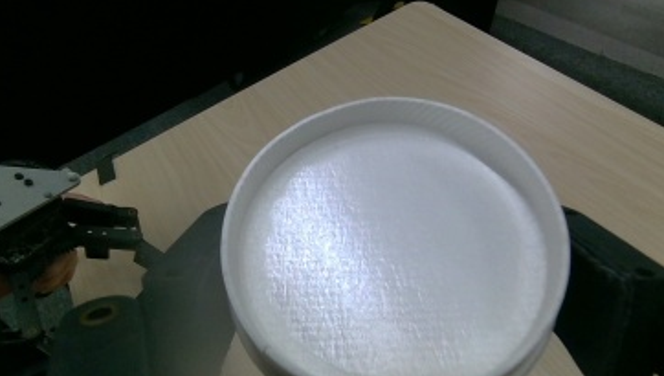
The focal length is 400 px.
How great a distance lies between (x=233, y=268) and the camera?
7.2 centimetres

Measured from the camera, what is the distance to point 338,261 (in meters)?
0.074

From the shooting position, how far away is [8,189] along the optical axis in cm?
25.9

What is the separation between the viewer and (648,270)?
0.064m

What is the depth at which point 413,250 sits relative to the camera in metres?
0.074

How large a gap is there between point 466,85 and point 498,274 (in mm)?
481

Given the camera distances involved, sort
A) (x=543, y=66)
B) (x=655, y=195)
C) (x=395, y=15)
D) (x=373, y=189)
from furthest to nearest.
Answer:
(x=395, y=15), (x=543, y=66), (x=655, y=195), (x=373, y=189)

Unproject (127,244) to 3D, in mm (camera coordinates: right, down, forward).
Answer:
(-166, 46, 330)

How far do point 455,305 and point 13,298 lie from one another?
0.325 metres

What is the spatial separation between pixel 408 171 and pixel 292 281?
3.3cm

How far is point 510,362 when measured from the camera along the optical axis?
0.060 meters

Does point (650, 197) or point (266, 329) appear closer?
point (266, 329)

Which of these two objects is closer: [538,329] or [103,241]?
[538,329]

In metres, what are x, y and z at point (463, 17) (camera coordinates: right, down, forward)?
(0.461, -0.598, 1.387)

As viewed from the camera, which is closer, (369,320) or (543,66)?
(369,320)

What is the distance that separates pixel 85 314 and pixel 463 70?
1.761 ft

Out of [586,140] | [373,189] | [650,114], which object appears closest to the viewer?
[373,189]

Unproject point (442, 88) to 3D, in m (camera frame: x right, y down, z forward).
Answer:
(0.143, -0.127, 0.509)

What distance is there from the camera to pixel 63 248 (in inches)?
12.26

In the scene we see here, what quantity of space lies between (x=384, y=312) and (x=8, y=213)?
277 millimetres

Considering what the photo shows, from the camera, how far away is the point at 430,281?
0.232ft

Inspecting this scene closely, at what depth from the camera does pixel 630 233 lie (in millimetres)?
348

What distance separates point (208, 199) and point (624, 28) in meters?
1.839
